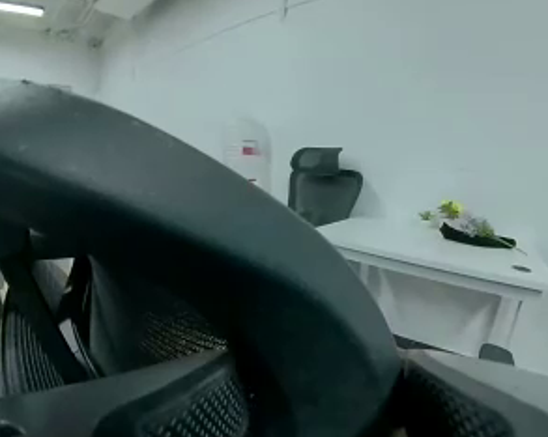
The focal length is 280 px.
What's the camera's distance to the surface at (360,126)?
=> Depth: 161.2 centimeters.
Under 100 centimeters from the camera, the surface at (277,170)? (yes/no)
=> No
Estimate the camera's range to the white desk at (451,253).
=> 94.5 centimeters, roughly.
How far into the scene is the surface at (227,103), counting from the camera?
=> Roughly 237.3 centimeters from the viewpoint.
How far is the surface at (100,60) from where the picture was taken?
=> About 470.2 centimeters.
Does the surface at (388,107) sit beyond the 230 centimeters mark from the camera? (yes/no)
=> No
